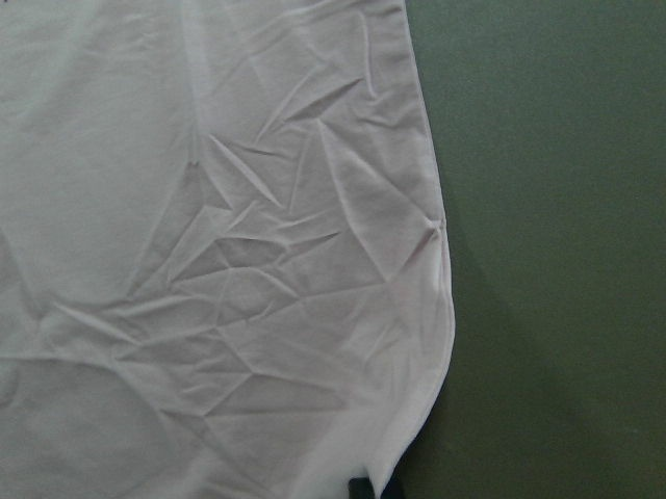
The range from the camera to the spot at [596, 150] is 21 cm.
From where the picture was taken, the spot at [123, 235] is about 24 cm away.
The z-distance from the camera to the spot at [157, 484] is 23 cm.
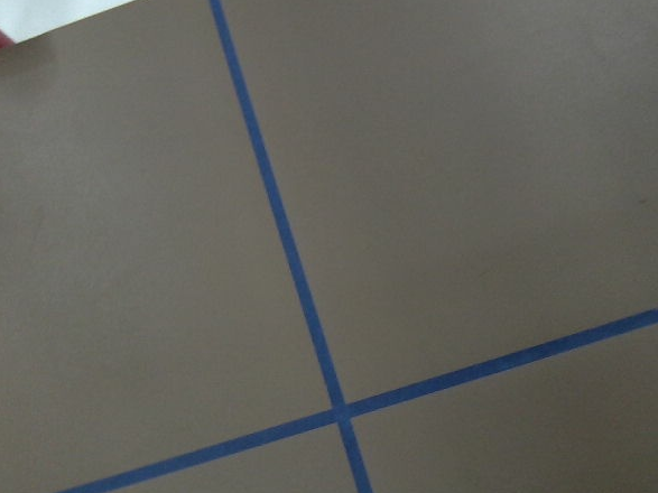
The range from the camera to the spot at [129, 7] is 44 cm.
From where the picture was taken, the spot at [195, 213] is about 39 cm away.
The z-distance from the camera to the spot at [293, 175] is 39 cm.
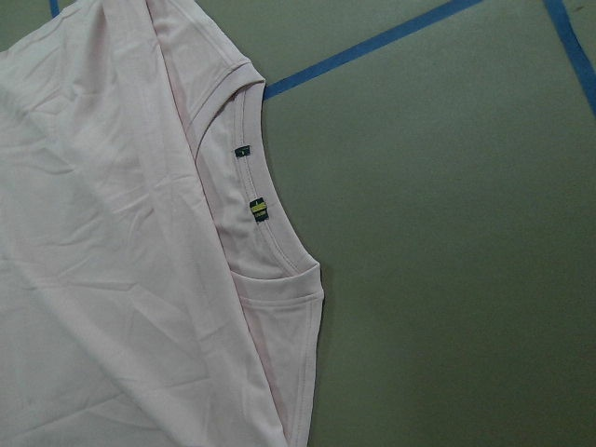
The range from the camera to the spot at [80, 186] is 40 cm.
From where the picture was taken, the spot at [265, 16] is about 35 cm away.
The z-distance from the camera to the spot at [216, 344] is 33 cm.
